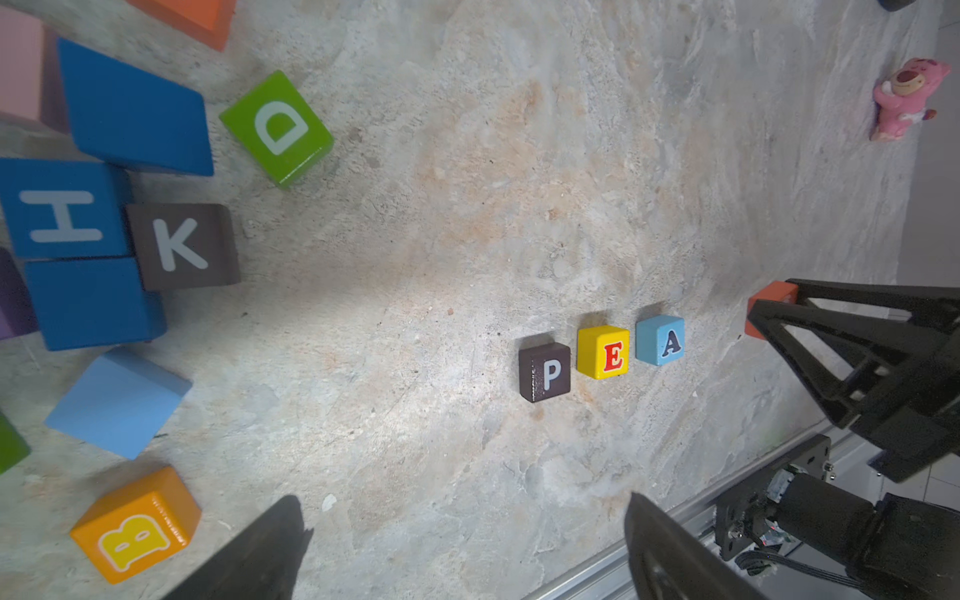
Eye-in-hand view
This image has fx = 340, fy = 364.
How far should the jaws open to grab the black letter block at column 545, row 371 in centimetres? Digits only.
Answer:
3.3
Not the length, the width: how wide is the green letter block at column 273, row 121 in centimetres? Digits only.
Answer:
2.8
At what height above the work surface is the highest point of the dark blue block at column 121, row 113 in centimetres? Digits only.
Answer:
2.3
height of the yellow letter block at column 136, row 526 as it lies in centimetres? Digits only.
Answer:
1.8
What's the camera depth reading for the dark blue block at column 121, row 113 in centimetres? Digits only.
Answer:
11.0
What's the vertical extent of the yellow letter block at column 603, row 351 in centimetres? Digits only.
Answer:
1.9
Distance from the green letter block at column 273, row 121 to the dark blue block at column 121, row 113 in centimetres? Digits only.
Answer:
4.4
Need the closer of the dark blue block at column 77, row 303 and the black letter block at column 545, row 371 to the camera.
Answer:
dark blue block
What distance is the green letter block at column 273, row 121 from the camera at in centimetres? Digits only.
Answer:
13.0
